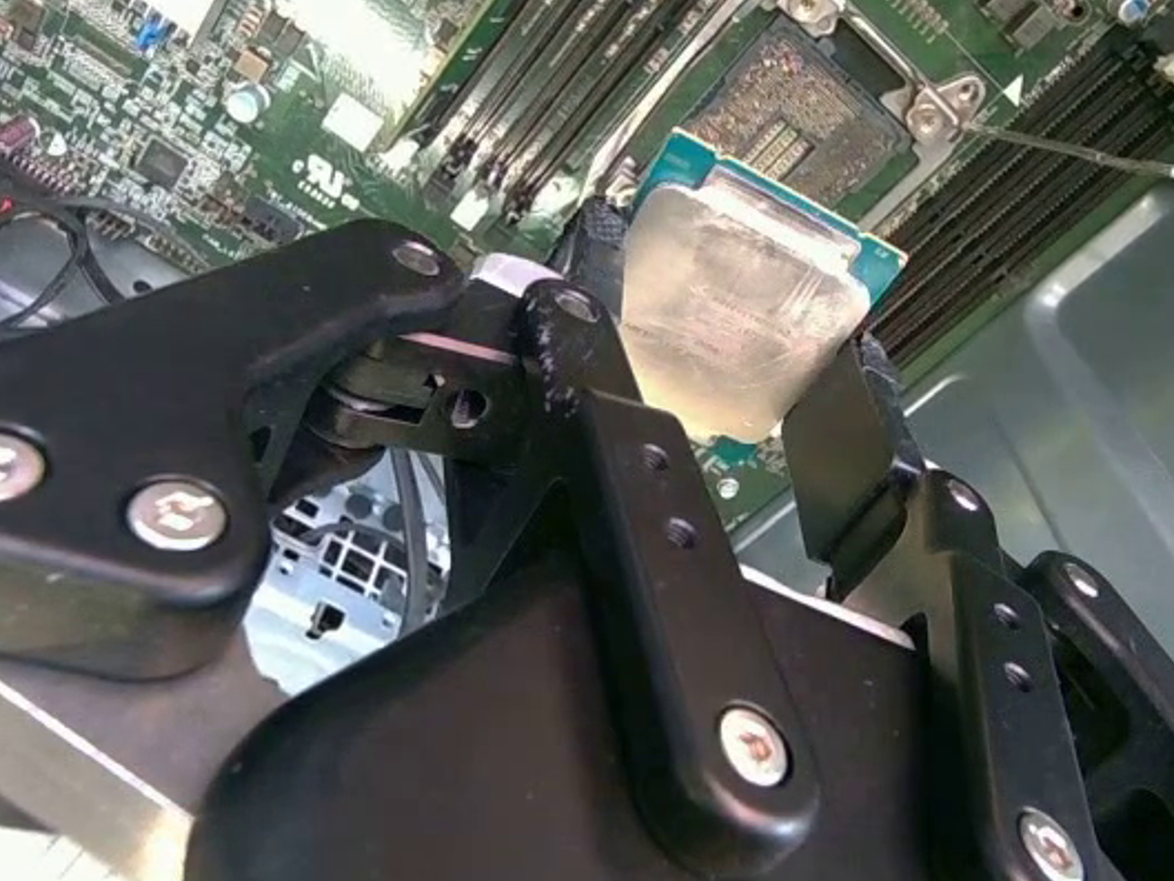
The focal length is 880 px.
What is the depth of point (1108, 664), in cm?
10.1
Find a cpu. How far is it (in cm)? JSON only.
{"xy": [740, 298], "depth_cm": 14.4}
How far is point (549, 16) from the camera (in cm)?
22.3
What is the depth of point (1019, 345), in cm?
26.5
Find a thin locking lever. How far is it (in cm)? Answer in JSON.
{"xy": [1068, 149], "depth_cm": 24.4}
